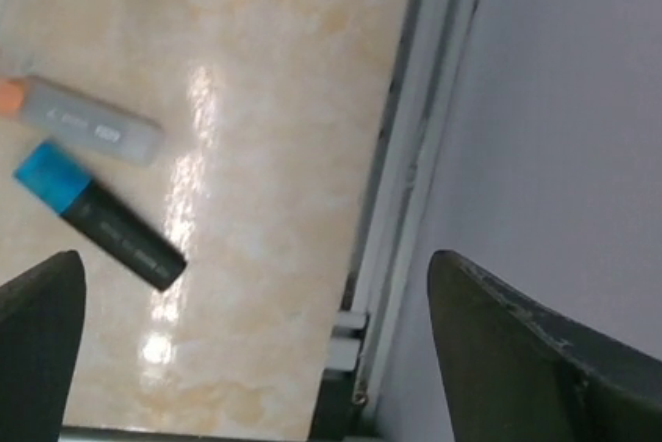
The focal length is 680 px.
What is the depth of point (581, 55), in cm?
34.4
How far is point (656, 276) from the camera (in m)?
0.28
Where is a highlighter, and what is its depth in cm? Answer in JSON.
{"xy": [55, 177], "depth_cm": 35.7}
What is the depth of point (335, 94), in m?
0.40
